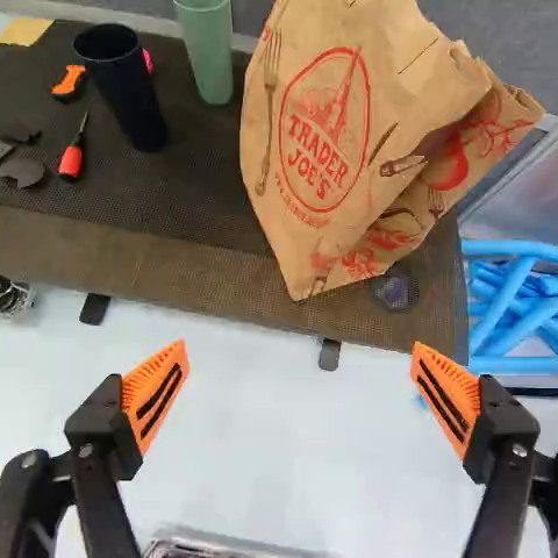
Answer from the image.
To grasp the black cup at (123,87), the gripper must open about 8 cm.
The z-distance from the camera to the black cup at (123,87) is 40 cm.
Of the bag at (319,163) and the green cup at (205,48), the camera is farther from the green cup.
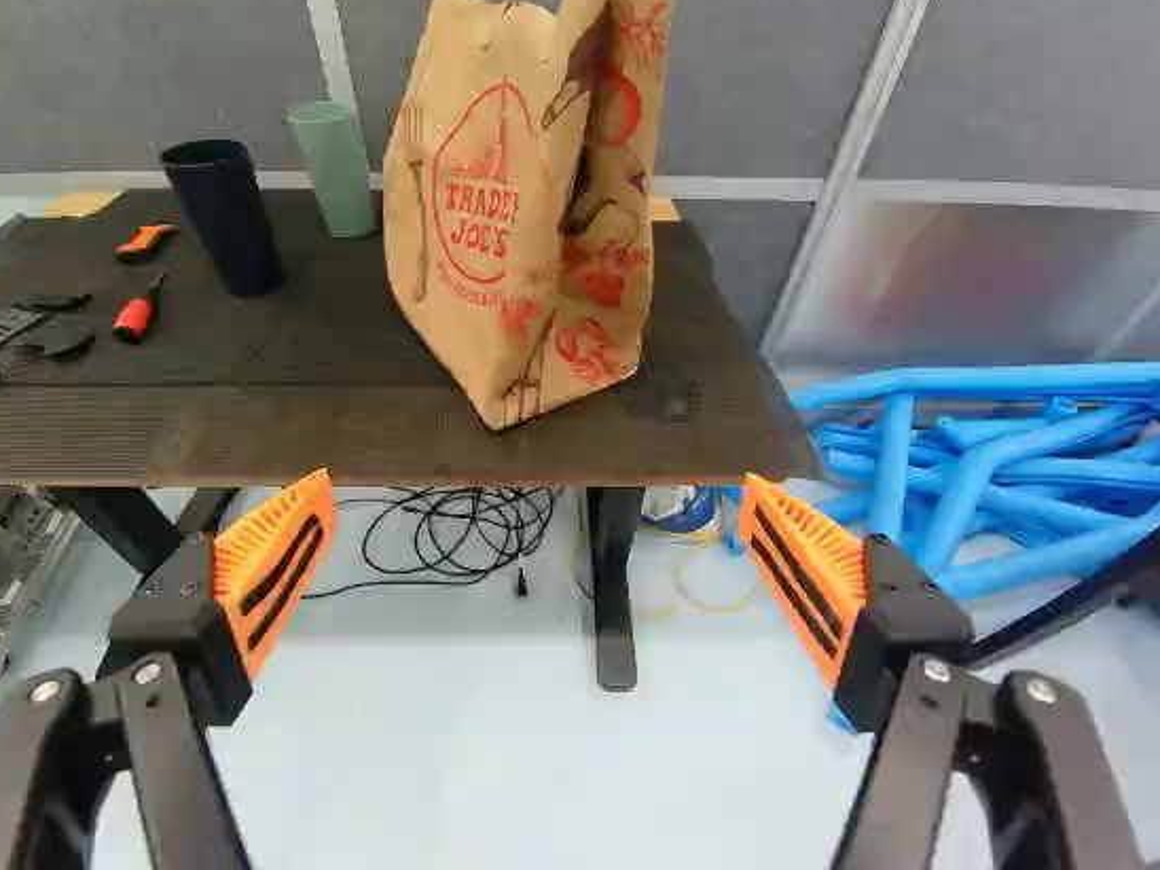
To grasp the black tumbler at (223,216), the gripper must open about 8 cm.
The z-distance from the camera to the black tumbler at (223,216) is 56 cm.
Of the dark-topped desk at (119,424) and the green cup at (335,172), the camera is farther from the green cup.
